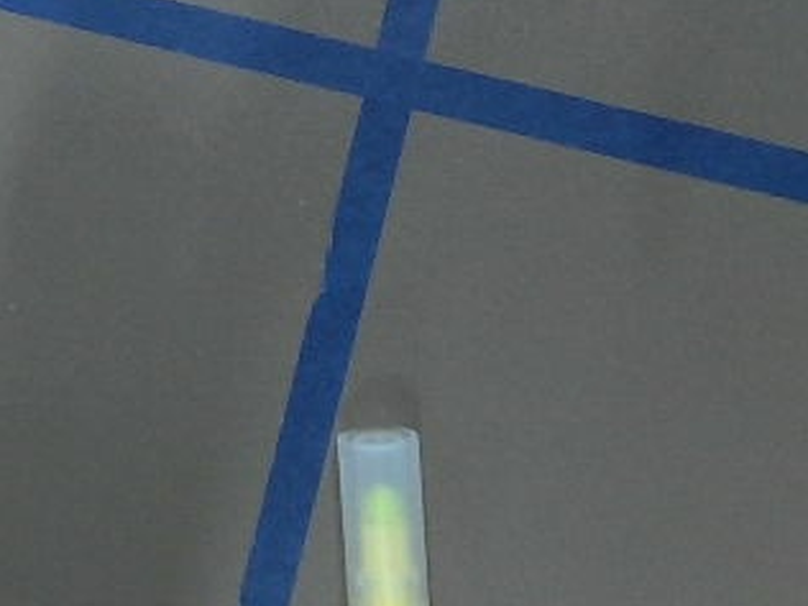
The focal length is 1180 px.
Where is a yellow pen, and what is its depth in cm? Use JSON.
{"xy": [382, 507], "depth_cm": 22.4}
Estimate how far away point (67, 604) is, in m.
0.233
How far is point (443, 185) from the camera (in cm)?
23.0
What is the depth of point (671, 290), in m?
0.229
